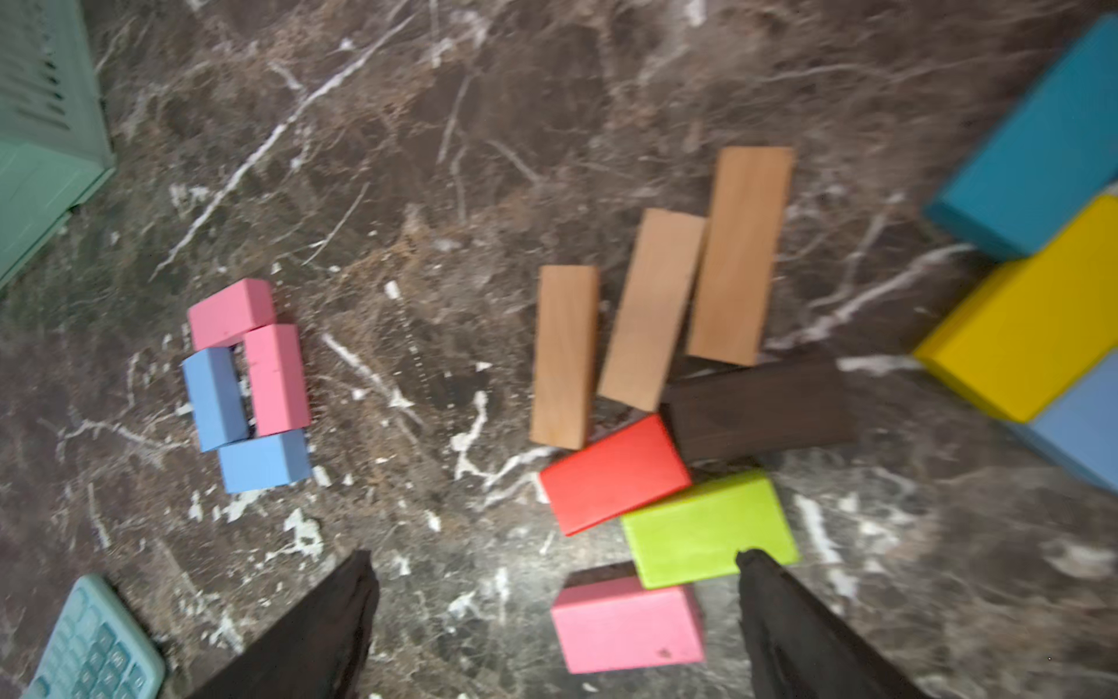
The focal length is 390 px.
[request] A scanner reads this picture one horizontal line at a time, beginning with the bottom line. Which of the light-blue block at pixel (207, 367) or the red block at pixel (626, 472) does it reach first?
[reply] The red block
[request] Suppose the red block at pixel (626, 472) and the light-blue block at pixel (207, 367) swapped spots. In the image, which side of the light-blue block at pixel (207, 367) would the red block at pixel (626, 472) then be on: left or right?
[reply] Left
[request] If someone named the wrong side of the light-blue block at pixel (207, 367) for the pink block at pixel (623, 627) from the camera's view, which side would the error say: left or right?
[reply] Left
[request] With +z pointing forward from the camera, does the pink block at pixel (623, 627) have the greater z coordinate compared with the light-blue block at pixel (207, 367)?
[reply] No
